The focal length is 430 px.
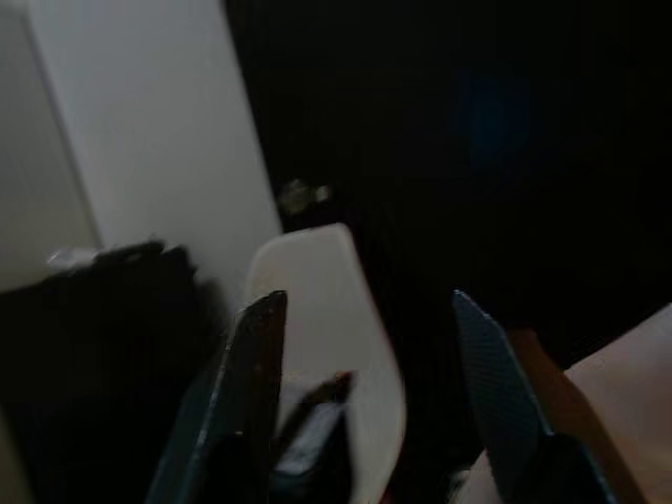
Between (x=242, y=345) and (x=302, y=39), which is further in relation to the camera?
(x=302, y=39)

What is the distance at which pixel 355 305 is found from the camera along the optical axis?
819mm

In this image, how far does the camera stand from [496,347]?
0.09 m

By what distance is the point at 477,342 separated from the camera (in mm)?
94

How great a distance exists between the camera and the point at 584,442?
6.4 cm

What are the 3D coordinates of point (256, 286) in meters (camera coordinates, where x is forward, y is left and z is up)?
(0.961, 0.179, -0.089)

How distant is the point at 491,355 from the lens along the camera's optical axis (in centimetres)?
8.7

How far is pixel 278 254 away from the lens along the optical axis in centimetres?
93.4

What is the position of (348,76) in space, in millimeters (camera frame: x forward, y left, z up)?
(818, -24, 330)

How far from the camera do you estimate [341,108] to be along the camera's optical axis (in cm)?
83.3

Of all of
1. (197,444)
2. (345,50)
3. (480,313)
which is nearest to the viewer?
(197,444)

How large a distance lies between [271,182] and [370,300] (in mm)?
336

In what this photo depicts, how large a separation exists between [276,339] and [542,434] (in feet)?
0.17

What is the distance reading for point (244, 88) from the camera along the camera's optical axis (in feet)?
3.02

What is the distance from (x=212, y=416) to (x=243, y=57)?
3.119 ft

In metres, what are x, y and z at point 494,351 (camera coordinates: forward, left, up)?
(0.086, -0.032, -0.021)

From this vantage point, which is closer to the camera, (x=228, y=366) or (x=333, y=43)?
(x=228, y=366)

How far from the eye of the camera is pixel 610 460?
6.3 centimetres

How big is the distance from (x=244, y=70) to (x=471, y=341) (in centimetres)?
92.8

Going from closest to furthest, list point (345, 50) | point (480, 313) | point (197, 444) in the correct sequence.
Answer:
point (197, 444) → point (480, 313) → point (345, 50)

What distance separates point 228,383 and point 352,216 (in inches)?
31.09

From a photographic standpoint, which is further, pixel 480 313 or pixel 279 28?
pixel 279 28
